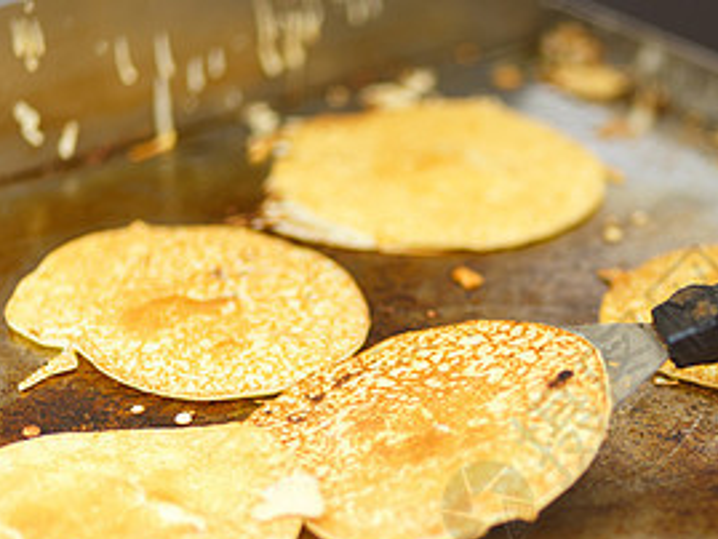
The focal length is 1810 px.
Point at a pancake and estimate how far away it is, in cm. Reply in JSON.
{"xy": [190, 310], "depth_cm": 62.7}
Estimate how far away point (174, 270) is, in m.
0.647
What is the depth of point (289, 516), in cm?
54.2
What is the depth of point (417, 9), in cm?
80.3
